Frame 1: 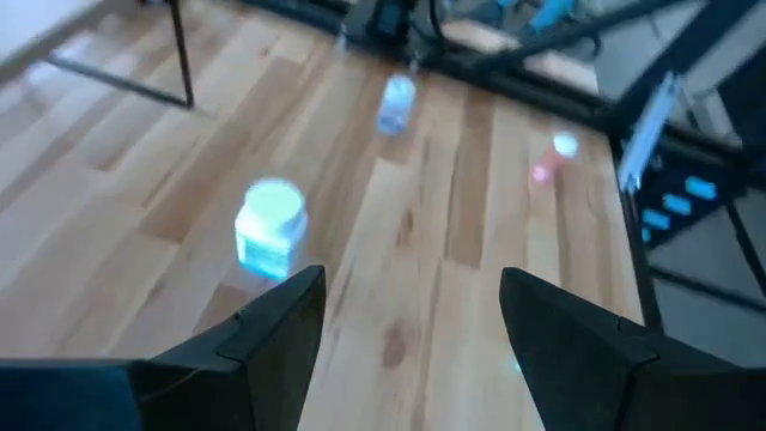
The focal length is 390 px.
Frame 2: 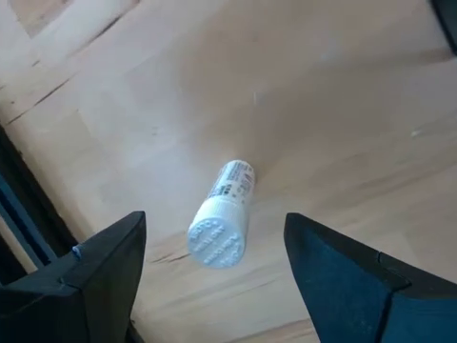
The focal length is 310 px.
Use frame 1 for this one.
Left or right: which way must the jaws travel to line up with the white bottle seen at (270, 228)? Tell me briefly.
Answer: Left!
